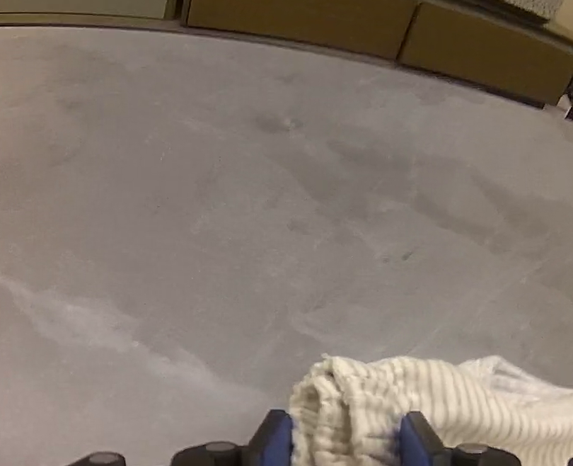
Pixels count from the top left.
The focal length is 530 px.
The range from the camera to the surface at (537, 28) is 133.4 centimeters.
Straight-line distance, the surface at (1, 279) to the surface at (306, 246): 14.6 centimeters.
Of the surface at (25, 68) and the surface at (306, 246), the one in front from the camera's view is the surface at (306, 246).
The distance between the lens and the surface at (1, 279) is 21.2 centimeters.
